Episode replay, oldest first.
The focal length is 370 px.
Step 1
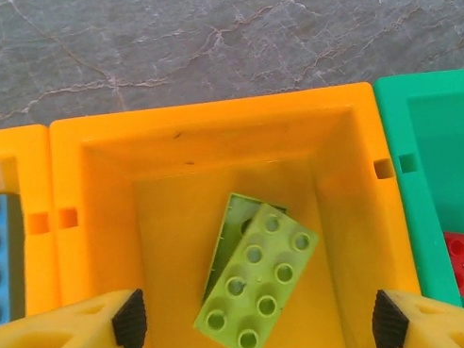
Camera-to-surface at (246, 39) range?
About 22.6 cm.
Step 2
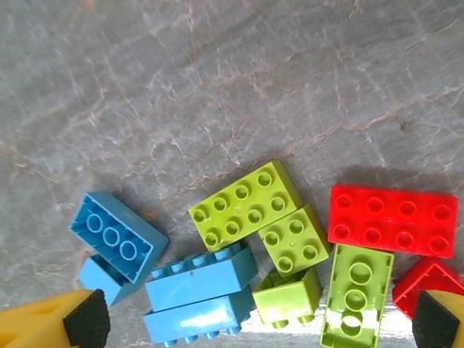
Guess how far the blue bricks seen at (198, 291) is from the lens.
About 22.3 cm.
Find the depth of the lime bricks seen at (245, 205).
About 22.0 cm.
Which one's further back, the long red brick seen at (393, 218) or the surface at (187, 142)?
The surface at (187, 142).
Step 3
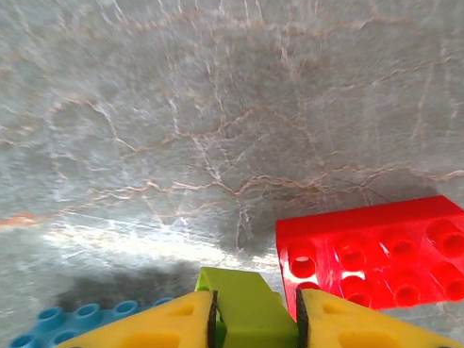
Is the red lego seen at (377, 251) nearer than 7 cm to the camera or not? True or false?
False.
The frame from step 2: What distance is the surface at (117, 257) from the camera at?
About 26.1 cm.
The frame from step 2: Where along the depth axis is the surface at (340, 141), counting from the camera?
About 21.5 cm.
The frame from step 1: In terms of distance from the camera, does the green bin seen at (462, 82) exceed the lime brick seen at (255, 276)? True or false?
False.
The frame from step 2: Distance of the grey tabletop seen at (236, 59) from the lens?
About 23.7 cm.
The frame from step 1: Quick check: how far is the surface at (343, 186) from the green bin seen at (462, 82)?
About 6.3 cm.
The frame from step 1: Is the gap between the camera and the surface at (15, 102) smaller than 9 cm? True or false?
False.
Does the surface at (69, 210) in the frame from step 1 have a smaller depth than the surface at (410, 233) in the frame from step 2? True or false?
True.
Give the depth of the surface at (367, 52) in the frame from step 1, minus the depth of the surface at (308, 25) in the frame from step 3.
10.5 cm.
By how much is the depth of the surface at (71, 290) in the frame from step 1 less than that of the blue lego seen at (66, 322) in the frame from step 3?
2.9 cm.
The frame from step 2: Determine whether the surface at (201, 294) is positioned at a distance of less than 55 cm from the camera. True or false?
True.
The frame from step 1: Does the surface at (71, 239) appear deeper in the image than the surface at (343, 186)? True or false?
False.
